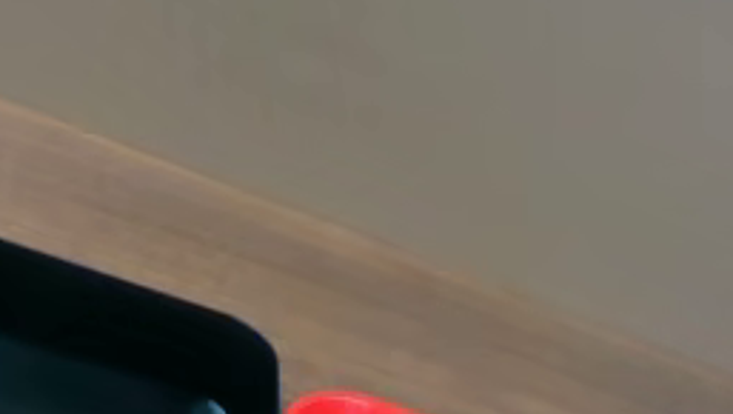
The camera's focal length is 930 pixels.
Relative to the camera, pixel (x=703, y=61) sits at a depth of 609 mm.
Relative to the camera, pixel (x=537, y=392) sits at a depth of 550 mm.
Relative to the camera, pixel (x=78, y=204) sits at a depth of 505 mm.
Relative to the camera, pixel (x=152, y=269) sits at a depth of 478 mm.
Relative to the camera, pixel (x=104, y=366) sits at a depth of 386 mm.
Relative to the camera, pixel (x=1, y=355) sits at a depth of 363 mm.
